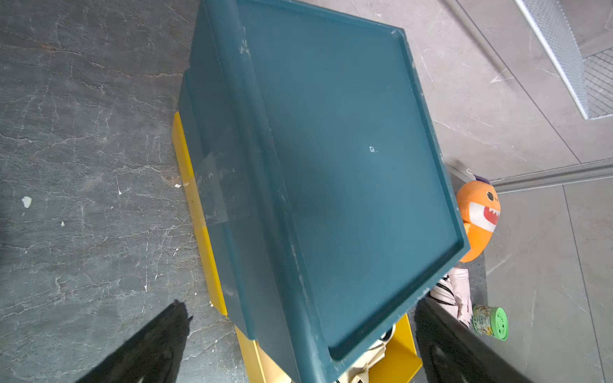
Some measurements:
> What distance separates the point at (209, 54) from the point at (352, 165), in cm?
around 10.8 centimeters
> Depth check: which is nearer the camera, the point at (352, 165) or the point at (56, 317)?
the point at (352, 165)
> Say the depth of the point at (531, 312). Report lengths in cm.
around 67.3 centimeters
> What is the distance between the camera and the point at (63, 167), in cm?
around 23.9 centimeters
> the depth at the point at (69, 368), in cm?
around 22.2 centimeters
